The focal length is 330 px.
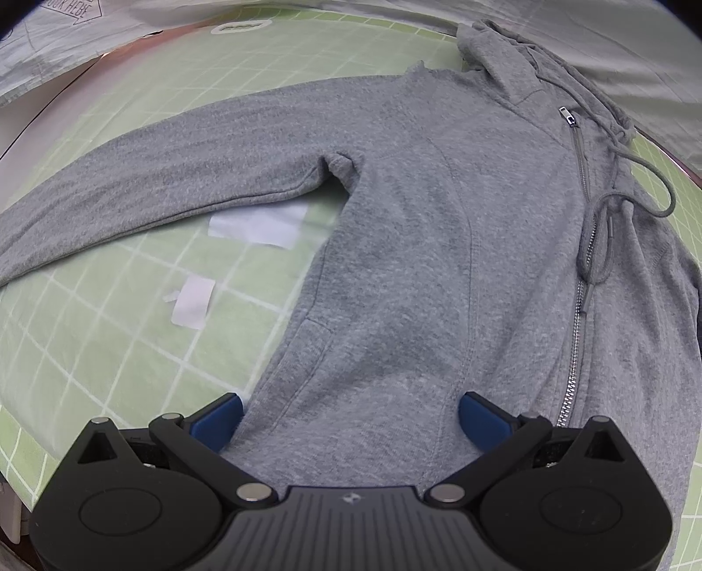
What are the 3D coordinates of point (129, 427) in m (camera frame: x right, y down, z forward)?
(-0.121, 0.059, 0.142)

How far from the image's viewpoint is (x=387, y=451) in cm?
12.9

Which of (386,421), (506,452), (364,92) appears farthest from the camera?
(364,92)

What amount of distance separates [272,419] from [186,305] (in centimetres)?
8.4

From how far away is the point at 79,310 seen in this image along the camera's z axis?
0.164 m

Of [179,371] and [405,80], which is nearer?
[179,371]

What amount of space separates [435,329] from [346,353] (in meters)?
0.043

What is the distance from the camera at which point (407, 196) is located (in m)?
0.167

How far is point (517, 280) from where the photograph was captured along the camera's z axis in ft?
0.533

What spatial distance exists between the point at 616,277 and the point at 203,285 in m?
0.272

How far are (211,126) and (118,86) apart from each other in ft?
0.854

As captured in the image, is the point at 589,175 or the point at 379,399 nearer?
the point at 379,399

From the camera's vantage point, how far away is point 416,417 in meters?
0.135

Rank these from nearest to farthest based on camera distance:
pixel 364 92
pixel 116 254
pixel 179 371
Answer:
pixel 179 371 → pixel 116 254 → pixel 364 92

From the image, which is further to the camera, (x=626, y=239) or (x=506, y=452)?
(x=626, y=239)

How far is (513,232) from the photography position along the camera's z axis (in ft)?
0.580

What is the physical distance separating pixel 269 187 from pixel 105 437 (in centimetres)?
16.8

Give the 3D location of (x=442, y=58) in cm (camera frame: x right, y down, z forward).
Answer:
(10.9, -31.0, 28.6)

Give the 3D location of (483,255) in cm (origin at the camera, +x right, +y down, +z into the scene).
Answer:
(7.5, -3.6, 17.1)

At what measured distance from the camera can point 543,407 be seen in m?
0.145

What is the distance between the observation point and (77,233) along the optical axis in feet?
0.585

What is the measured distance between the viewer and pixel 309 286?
0.509ft

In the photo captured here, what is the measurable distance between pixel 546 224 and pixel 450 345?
0.114 m
